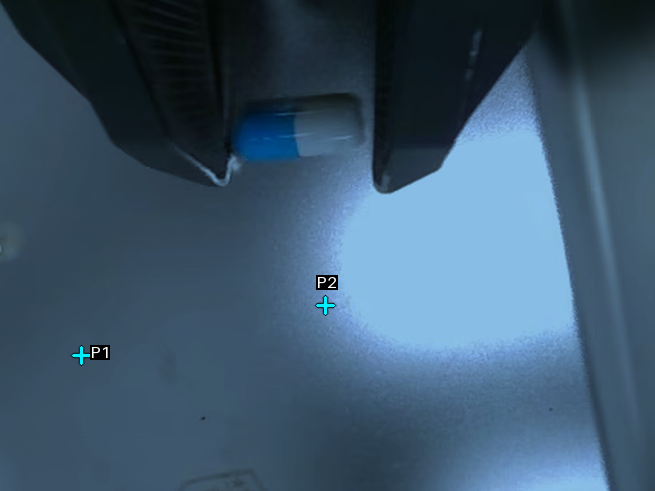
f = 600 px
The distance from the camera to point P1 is 126 millimetres.
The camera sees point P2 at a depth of 114 millimetres.
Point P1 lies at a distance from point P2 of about 53 millimetres.
